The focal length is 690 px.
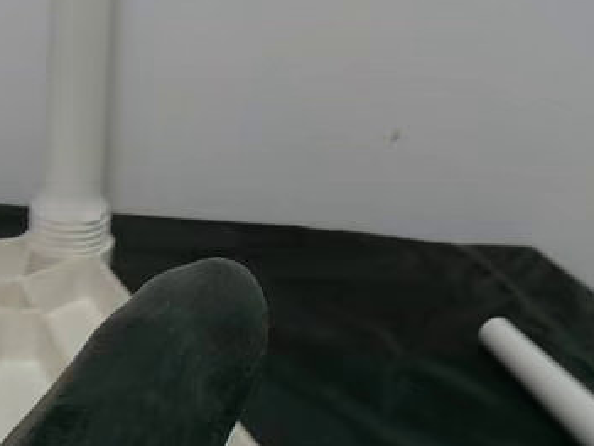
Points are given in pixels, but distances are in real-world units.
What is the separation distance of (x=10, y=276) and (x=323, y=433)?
24.4 centimetres

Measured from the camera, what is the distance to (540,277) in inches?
30.09

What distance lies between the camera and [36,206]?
0.53 meters

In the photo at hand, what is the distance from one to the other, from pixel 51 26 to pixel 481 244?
49.0 centimetres

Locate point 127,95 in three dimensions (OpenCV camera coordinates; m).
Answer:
(-0.129, -0.098, 0.549)

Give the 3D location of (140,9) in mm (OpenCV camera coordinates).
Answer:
(-114, -158, 525)

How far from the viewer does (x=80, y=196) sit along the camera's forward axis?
55.1cm

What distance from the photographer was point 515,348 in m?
0.52

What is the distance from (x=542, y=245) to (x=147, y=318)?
2.545 ft

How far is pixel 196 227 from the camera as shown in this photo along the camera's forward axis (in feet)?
2.05

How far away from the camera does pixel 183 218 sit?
0.62 m

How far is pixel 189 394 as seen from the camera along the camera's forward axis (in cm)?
7.1

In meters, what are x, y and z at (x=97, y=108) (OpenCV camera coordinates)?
(-0.150, -0.086, 0.539)

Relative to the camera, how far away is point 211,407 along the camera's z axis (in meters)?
0.08

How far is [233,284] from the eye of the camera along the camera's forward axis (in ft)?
0.31

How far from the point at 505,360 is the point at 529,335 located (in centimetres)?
10.3
